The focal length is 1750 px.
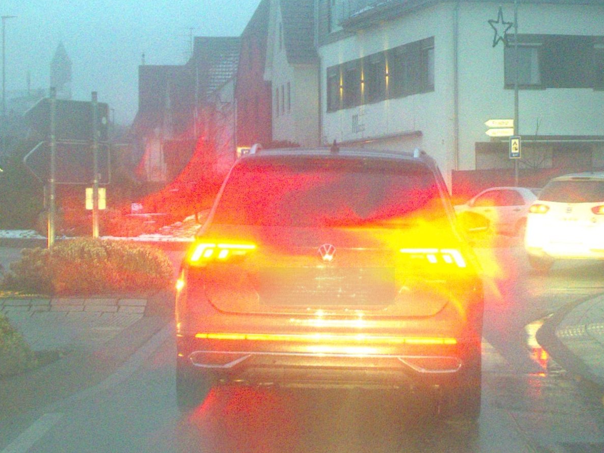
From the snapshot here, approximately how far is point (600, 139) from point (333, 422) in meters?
46.2

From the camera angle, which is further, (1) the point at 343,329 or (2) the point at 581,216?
(2) the point at 581,216

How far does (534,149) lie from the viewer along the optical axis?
5132cm

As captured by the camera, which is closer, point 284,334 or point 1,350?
point 284,334

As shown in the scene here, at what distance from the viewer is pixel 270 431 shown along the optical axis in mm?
9499

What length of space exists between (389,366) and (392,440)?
1.42 ft

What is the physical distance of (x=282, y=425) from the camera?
9525 millimetres

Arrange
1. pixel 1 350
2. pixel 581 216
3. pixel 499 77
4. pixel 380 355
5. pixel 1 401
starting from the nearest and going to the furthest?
pixel 380 355, pixel 1 401, pixel 1 350, pixel 581 216, pixel 499 77

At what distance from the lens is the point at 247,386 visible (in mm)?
9528

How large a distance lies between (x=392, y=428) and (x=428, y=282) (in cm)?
82

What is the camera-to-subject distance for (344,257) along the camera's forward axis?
957 cm

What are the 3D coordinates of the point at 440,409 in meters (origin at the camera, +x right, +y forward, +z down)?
(0.76, 9.53, 0.99)

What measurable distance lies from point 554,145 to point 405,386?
46.1 m

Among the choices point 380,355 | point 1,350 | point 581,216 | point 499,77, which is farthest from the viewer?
point 499,77

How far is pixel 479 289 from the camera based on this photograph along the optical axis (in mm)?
9675

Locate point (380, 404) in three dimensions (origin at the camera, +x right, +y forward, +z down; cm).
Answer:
(43, 948, 96)

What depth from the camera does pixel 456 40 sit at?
54.8 m

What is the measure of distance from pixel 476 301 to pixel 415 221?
21.9 inches

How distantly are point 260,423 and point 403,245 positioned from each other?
1234mm

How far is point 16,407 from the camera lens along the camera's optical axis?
34.7ft

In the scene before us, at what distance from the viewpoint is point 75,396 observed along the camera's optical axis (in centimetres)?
1136

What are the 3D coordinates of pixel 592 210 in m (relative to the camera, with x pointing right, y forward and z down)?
(4.06, 24.31, -0.22)
